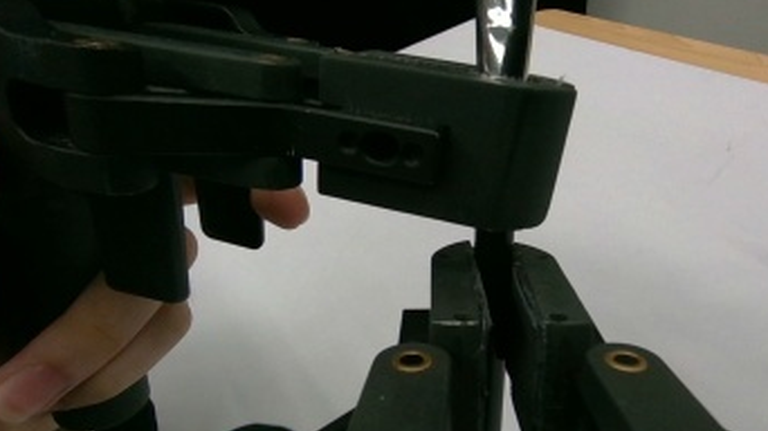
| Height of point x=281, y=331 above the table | 0 mm |
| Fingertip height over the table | 115 mm |
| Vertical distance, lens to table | 197 mm |
